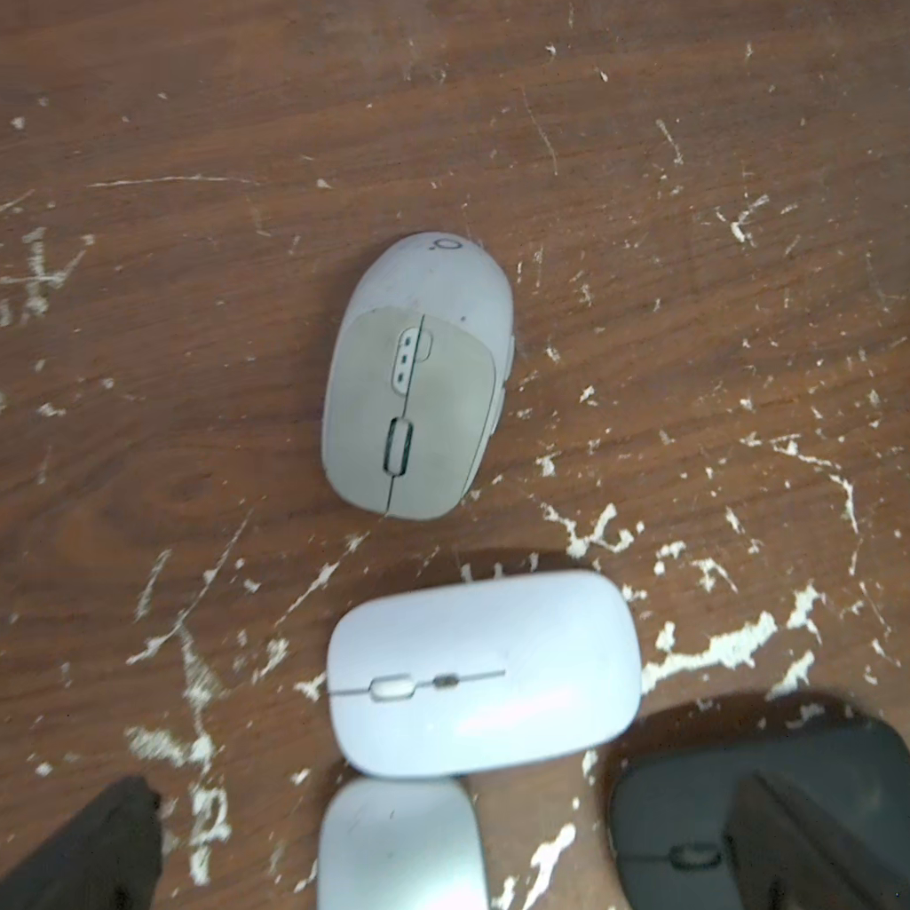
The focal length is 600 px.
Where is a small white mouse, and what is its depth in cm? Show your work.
Pixel: (404, 904)
Opposite edges: (317, 892), (486, 892)
Apparent size = 486 - 317 = 169 px
Real size ≈ 5.4 cm
Depth = focal length × real size / apparent size = 600 × 5.4 / 169 = 19.2 cm
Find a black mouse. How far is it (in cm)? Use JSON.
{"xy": [848, 763], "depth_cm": 19.8}
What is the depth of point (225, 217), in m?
0.250
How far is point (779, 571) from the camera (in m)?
0.229
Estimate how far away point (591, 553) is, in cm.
22.9
